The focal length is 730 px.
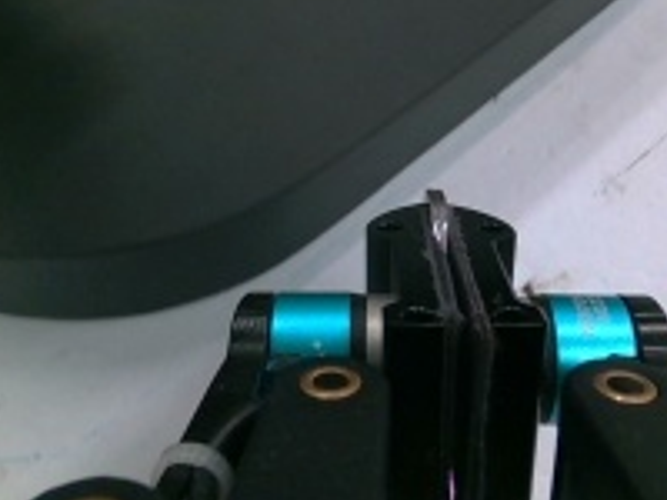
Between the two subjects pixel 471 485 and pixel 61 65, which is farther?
pixel 61 65

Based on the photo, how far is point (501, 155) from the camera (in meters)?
0.184

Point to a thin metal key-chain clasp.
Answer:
(435,215)

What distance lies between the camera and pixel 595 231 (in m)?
0.176

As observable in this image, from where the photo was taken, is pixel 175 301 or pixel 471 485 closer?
pixel 471 485

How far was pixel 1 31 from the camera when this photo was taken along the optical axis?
189 mm

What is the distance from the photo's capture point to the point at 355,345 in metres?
0.086

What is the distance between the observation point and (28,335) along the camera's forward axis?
15.2 cm

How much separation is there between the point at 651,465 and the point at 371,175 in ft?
0.369

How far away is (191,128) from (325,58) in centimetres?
4.2

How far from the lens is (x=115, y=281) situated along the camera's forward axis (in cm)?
14.1

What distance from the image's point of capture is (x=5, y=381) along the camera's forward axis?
0.148 meters

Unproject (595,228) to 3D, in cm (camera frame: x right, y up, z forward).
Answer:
(6.5, 0.5, 17.7)

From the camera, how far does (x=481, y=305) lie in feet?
0.282

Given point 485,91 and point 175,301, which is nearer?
point 175,301

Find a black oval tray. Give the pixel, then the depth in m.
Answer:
(71, 275), 0.136 m

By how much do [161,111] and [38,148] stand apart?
0.030m

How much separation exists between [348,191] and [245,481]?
0.107 m

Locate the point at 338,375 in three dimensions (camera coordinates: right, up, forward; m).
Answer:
(0.001, -0.013, 0.075)
